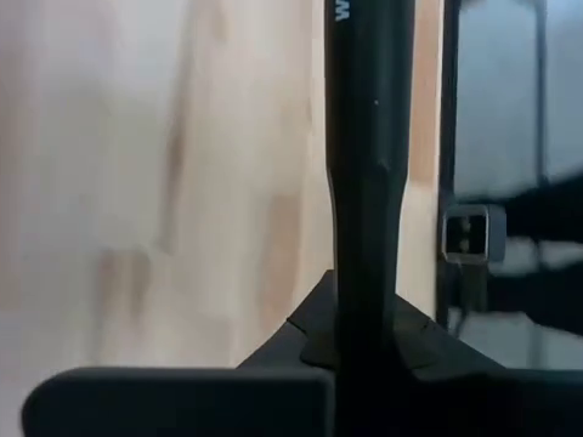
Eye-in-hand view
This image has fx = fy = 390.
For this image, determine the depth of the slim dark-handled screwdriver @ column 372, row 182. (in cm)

6.2 centimetres

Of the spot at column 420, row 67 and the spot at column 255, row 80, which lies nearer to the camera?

the spot at column 255, row 80

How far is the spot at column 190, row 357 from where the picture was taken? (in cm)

25.4 centimetres

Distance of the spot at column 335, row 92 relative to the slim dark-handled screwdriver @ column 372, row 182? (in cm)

1.5 centimetres

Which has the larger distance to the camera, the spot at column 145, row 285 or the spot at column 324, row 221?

the spot at column 324, row 221

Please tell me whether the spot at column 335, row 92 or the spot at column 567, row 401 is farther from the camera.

the spot at column 335, row 92

